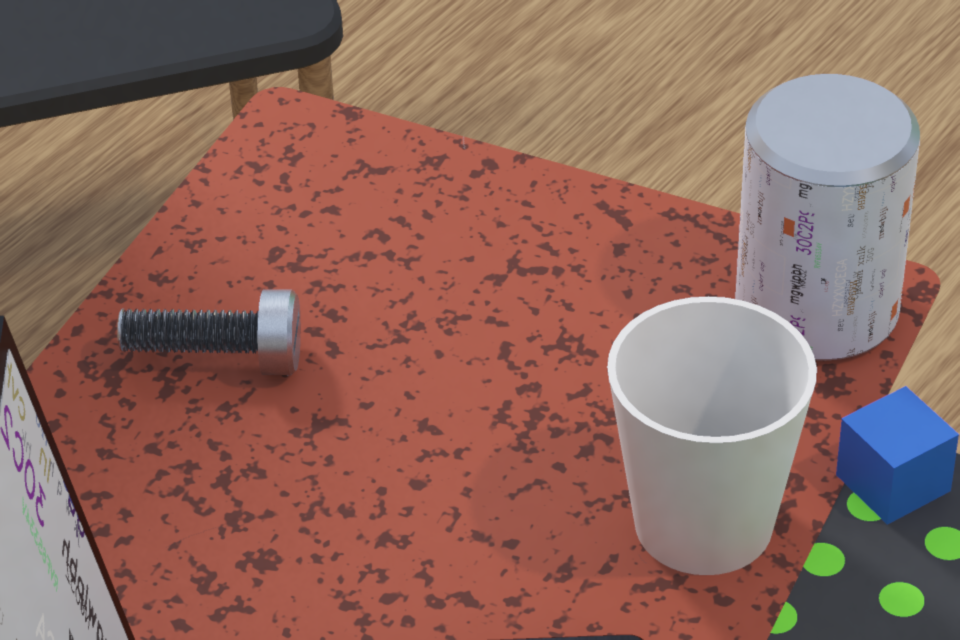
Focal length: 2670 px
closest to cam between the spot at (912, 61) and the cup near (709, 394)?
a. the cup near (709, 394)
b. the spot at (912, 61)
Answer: a.
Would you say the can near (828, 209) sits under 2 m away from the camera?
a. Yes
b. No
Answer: a.
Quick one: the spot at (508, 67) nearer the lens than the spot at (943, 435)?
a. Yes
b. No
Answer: b.
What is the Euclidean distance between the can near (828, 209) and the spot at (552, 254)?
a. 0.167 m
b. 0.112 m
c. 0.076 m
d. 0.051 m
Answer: a.
